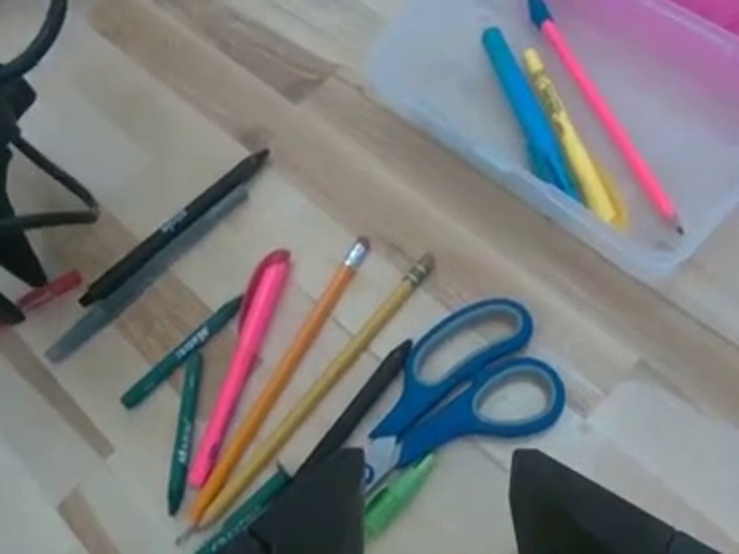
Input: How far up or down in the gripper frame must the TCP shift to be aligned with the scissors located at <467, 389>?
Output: down by 0.071 meters
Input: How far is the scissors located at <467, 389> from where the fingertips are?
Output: 0.218 meters
